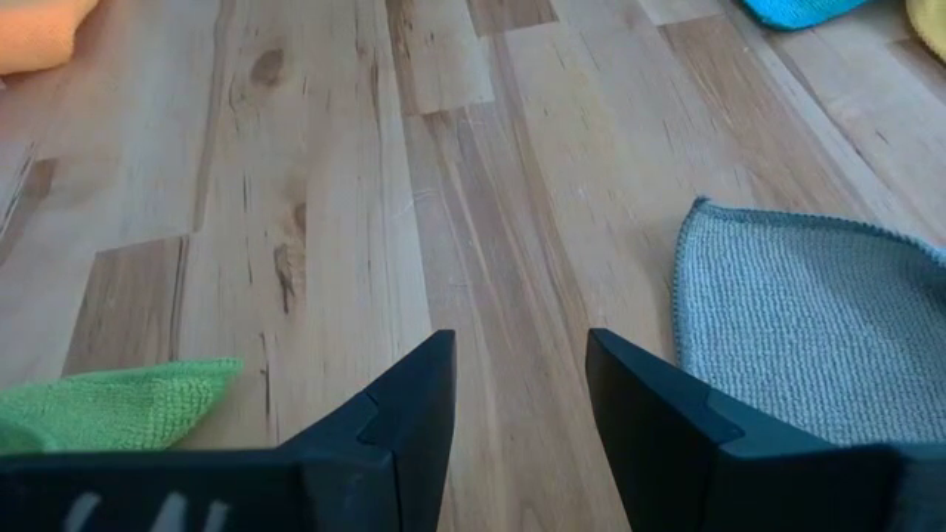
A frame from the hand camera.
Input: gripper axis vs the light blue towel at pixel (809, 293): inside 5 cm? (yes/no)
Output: No
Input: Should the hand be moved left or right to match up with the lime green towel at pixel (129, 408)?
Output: Left
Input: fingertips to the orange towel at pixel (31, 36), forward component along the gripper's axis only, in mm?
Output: ~172 mm
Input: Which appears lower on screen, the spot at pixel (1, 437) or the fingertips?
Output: The spot at pixel (1, 437)
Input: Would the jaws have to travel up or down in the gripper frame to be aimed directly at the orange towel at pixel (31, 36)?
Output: Up
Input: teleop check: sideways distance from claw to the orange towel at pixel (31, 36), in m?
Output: Left by 0.239 m
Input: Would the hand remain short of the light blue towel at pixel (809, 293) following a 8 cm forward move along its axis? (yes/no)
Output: No
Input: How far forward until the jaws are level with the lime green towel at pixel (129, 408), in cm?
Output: ~2.3 cm
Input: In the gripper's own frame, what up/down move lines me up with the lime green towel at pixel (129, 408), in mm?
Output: Down by 35 mm
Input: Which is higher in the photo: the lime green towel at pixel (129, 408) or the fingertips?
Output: The fingertips
